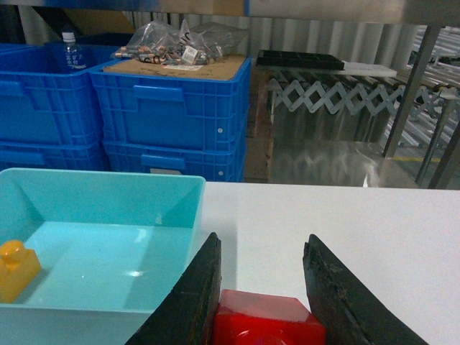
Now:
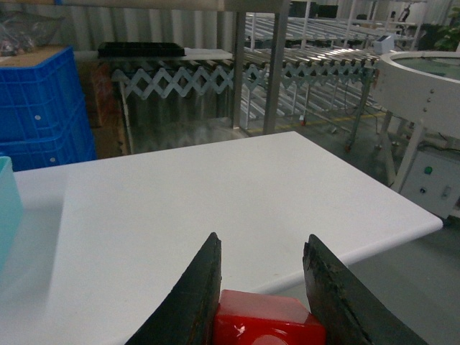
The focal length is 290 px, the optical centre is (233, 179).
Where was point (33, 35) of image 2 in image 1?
[223, 45]
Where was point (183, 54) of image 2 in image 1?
[342, 69]
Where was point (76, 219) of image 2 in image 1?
[252, 260]
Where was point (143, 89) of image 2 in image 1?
[293, 101]
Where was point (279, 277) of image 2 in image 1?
out of view
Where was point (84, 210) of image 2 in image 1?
[259, 249]
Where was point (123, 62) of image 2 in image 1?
[277, 72]
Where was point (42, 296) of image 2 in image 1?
out of view
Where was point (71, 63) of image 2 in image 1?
[248, 74]
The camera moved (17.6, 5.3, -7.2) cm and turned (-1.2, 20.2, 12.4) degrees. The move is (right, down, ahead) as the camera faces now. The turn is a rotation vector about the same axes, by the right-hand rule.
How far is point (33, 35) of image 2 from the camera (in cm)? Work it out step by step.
Match in image 1: (223, 45)
Lens distortion: small
Corrected for the turn = (223, 45) rotated by (1.2, -20.2, -12.4) degrees = (81, 42)
Disparity in x = 81 - 33 = 48 px
Pixels from centre = 81 - 233 = -152 px
Depth = (focal length × move right - pixels from centre × move ahead) / disparity = (290 × 17.6 - (-152) × (-7.2)) / 48 = (5104 - 1094.4) / 48 = 4009.6 / 48 = 83.5 cm
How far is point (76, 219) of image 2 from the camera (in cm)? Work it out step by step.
Match in image 1: (252, 260)
Lens distortion: small
Corrected for the turn = (252, 260) rotated by (1.2, -20.2, -12.4) degrees = (166, 261)
Disparity in x = 166 - 76 = 90 px
Pixels from centre = 166 - 233 = -67 px
Depth = (focal length × move right - pixels from centre × move ahead) / disparity = (290 × 17.6 - (-67) × (-7.2)) / 90 = (5104 - 482.4) / 90 = 4621.6 / 90 = 51.4 cm
